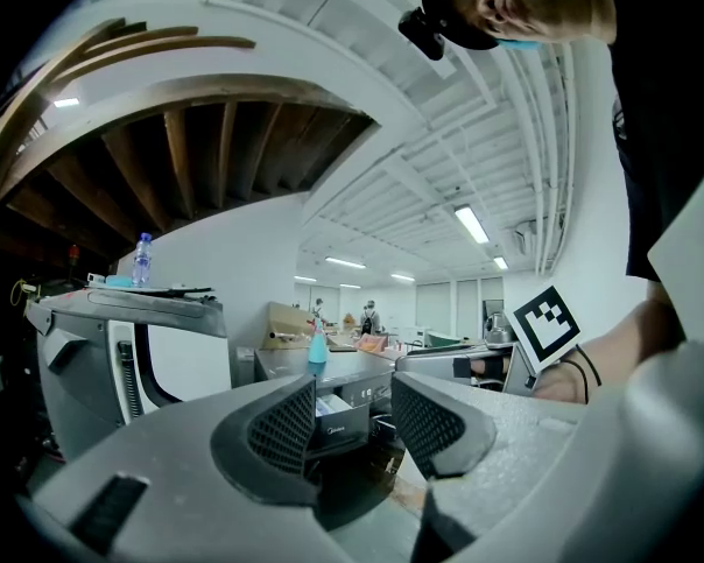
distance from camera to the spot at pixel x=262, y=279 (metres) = 1.78
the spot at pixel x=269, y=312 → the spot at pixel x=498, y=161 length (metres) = 2.92
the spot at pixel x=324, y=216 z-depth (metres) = 2.95
